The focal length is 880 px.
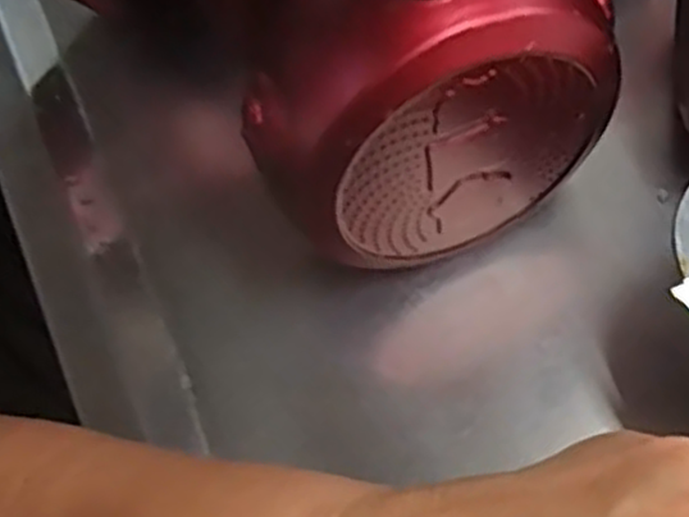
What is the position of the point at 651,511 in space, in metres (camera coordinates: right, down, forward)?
(0.060, 0.050, 0.163)

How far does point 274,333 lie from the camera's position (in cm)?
38.7

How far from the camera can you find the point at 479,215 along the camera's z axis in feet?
1.221

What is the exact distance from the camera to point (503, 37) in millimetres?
294

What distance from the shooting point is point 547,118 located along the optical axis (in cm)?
33.4

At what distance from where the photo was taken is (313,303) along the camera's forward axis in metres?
0.389

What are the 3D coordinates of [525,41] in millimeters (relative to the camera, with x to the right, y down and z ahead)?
(60, -70, 297)

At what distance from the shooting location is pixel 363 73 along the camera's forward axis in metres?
0.297

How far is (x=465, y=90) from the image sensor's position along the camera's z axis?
303mm

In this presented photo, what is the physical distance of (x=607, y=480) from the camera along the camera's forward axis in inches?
6.96

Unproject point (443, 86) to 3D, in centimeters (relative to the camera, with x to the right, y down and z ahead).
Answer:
(3.4, -5.5, 29.8)

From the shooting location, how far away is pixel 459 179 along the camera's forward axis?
13.53 inches
